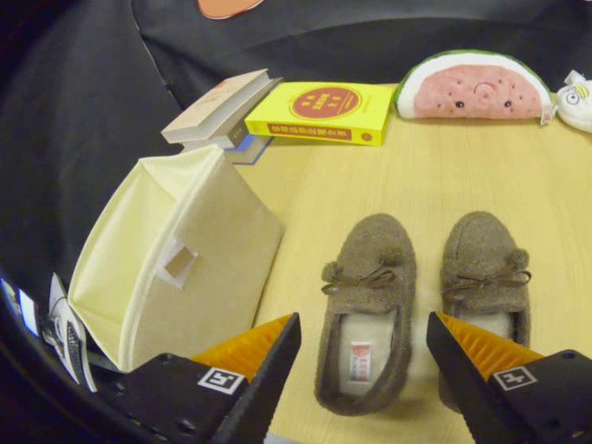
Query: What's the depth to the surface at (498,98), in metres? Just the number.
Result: 0.282
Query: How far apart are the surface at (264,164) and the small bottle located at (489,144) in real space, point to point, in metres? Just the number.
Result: No small bottle in this image.
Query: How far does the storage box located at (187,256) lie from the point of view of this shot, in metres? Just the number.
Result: 0.204
